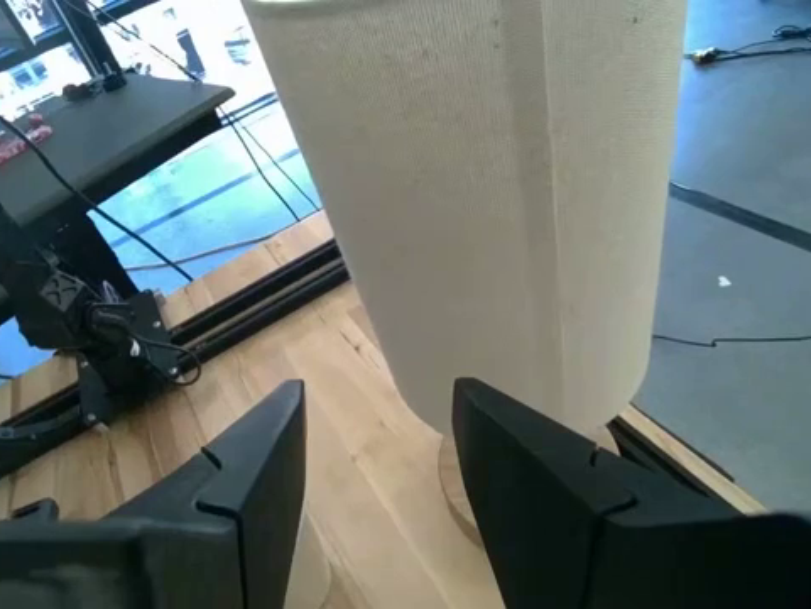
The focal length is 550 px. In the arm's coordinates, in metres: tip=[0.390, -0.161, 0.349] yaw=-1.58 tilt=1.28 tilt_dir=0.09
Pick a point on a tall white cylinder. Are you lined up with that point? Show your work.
Tall white cylinder: at (495, 203)
Where the gripper would land if it went straight down: below the picture
Error right in the picture ≈ 0.039 m
Error up in the picture ≈ 0.092 m
Picture right, in the arm's axes = (cos(yaw), sin(yaw)) = (cos(-1.58), sin(-1.58)) = (-0.009, -1.000)
Picture up, in the arm's axes = (-sin(yaw), cos(yaw)) = (1.000, -0.009)
Move = error right · picture right + error up · picture up = 0.039 · (-0.009, -1.000) + 0.092 · (1.000, -0.009) = (0.092, -0.040) m
Target = tip + move = (0.390, -0.161) + (0.092, -0.040) = (0.482, -0.201) m
Distance to move = √(0.092² + (-0.040)²) = 0.100 m
Lined up (within 0.02 m)? 0.100 ≥ 0.02, so no
